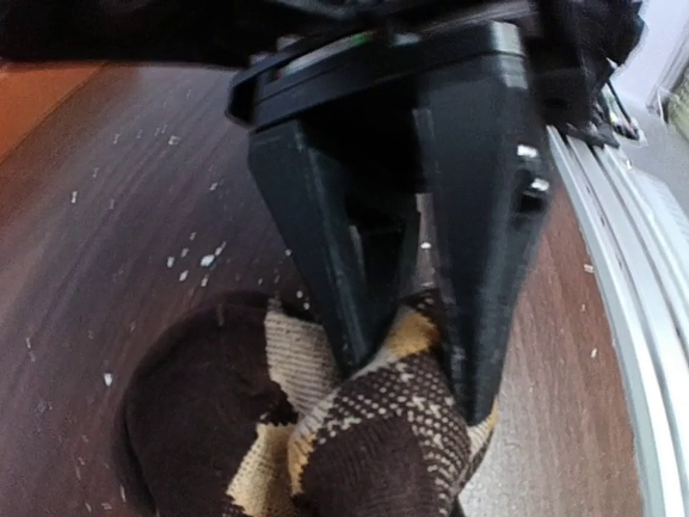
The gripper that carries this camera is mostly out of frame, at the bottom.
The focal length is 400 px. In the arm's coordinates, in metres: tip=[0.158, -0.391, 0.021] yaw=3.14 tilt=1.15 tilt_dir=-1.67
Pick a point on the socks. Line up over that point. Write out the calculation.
Socks: at (382, 466)
Going straight down, the gripper lands at: (384, 502)
Offset right in the picture: about -0.007 m
Offset up in the picture: about 0.001 m
Picture right, in the arm's axes = (cos(yaw), sin(yaw)) = (cos(3.14), sin(3.14)) = (-1.000, 0.002)
Picture up, in the arm's axes = (-sin(yaw), cos(yaw)) = (-0.002, -1.000)
Move = offset right * picture right + offset up * picture up = -0.007 * (-1.000, 0.002) + 0.001 * (-0.002, -1.000) = (0.007, -0.001) m
Goal = tip + move = (0.158, -0.391) + (0.007, -0.001) = (0.165, -0.392) m
Distance to move = sqrt(0.007^2 + (-0.001)^2) = 0.007 m
Lined up already (within 0.02 m)? 0.007 < 0.02, so yes
